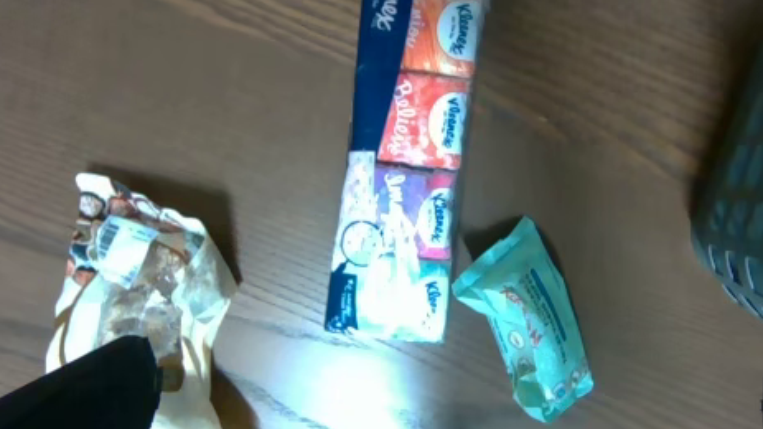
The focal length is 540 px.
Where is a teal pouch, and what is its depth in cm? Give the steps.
Pixel: (511, 286)
Edge pixels: (497, 343), (568, 301)
Apparent size = √((568 - 497)² + (343 - 301)²) = 82 px
True size ≈ 5.5 cm
Distance = focal length × true size / apparent size = 540 × 5.5 / 82 = 36.2 cm
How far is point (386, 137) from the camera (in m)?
0.318
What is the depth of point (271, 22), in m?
0.376
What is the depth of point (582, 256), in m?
0.381
